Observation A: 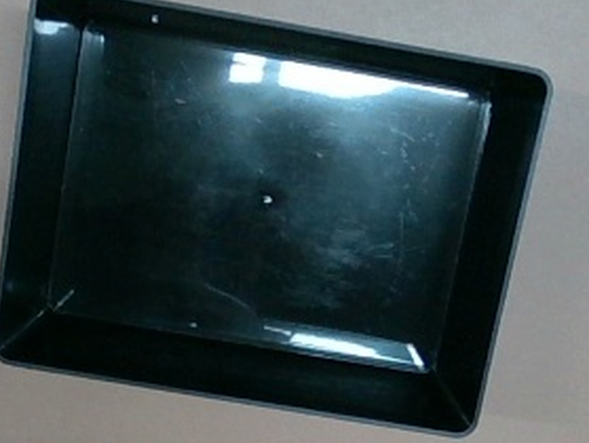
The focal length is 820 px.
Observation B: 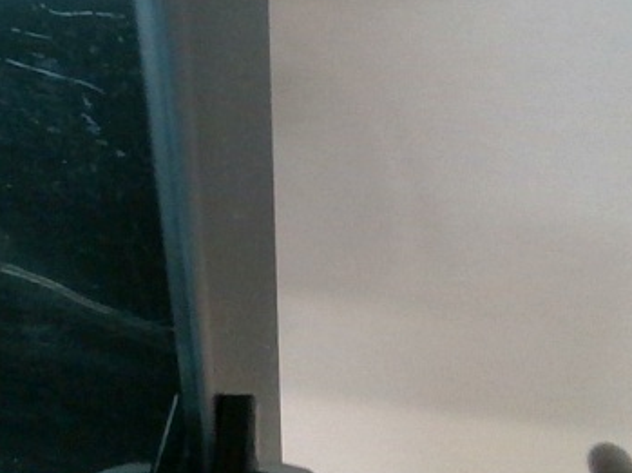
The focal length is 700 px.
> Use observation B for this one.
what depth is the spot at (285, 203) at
About 36.8 cm.
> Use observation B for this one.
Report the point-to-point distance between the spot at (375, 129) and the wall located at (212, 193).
About 22.6 cm.
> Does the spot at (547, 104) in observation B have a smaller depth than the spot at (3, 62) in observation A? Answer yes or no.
Yes.
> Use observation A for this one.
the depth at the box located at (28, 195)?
About 55.0 cm.
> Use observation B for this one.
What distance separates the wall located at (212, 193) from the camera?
About 12.2 cm.
